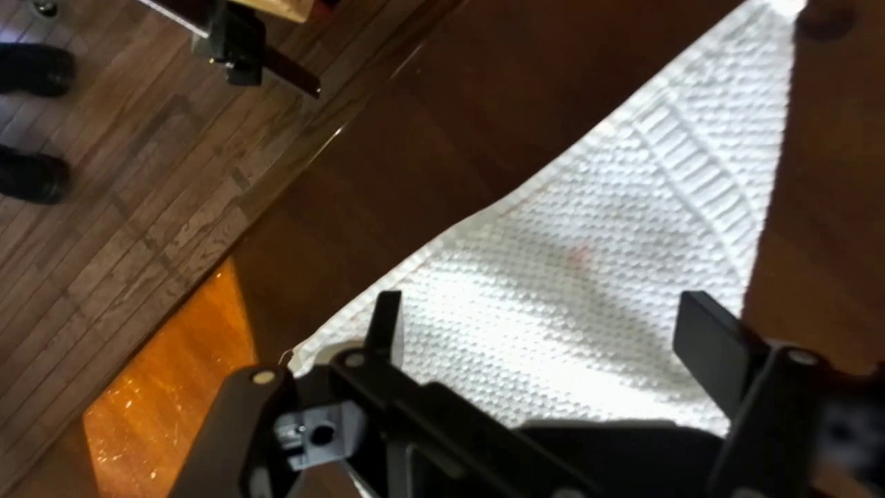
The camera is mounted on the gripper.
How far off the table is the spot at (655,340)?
It's 0.019 m up.
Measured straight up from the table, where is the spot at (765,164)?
It's 0.026 m up.
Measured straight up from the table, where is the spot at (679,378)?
It's 0.021 m up.
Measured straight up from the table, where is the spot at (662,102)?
It's 0.026 m up.
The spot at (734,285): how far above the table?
It's 0.020 m up.
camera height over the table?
The camera is at 0.231 m.
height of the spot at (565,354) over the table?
It's 0.023 m up.
